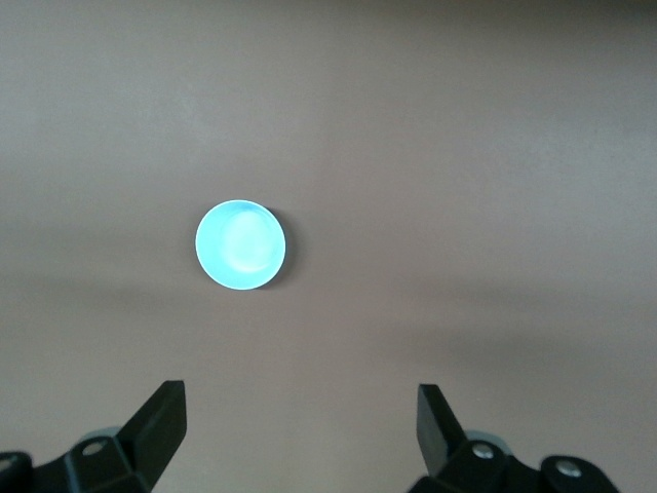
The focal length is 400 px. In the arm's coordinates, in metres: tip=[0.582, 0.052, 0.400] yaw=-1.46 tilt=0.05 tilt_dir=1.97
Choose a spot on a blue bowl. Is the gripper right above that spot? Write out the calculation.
Blue bowl: pixel (240, 238)
Spot straight below the gripper: (335, 252)
Offset right in the image: about -0.132 m
Offset up in the image: about 0.022 m
Image right, in the arm's axes = (cos(yaw), sin(yaw)) = (cos(-1.46), sin(-1.46)) = (0.111, -0.994)
Image up, in the arm's axes = (-sin(yaw), cos(yaw)) = (0.994, 0.111)
Move = offset right * image right + offset up * image up = -0.132 * (0.111, -0.994) + 0.022 * (0.994, 0.111) = (0.007, 0.134) m
Goal = tip + move = (0.582, 0.052) + (0.007, 0.134) = (0.589, 0.186) m
Distance to move = sqrt(0.007^2 + 0.134^2) = 0.134 m
Lined up (within 0.02 m)? 0.134 >= 0.02, so no
